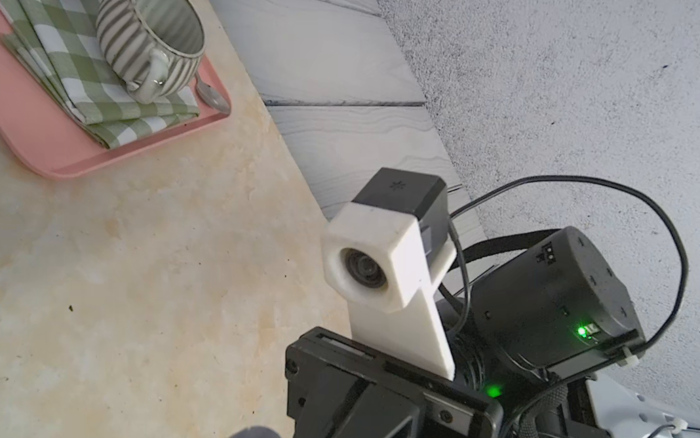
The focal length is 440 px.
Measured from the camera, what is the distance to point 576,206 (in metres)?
0.642

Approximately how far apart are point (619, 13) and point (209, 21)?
20.70 inches

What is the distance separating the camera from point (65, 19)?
1.390 feet

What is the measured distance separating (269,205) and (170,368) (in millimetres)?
278

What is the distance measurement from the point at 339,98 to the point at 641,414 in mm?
538

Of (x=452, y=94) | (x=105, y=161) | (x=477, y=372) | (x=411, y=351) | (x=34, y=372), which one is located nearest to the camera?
(x=411, y=351)

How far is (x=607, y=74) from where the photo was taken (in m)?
0.578

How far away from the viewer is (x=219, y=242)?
50.9 centimetres

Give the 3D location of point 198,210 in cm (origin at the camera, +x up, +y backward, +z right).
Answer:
(0.7, -50.0, -17.7)

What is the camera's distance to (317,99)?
2.311ft

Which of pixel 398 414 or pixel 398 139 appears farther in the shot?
pixel 398 139

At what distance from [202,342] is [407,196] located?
350mm

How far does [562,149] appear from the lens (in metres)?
0.623

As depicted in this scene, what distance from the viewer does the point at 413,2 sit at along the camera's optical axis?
633 millimetres

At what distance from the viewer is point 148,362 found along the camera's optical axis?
37.7 cm

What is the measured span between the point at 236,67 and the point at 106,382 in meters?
0.478

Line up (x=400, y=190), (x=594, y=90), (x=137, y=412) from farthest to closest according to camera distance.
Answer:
(x=594, y=90) > (x=137, y=412) > (x=400, y=190)

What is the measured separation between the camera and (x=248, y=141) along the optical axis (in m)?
0.634

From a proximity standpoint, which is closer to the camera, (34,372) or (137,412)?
(34,372)

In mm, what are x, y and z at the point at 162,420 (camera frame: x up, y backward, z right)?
(-170, -367, -169)

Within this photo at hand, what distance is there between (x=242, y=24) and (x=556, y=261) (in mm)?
623

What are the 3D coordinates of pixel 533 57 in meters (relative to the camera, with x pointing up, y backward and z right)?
(0.187, -0.604, 0.229)

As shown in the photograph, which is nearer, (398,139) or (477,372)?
(477,372)
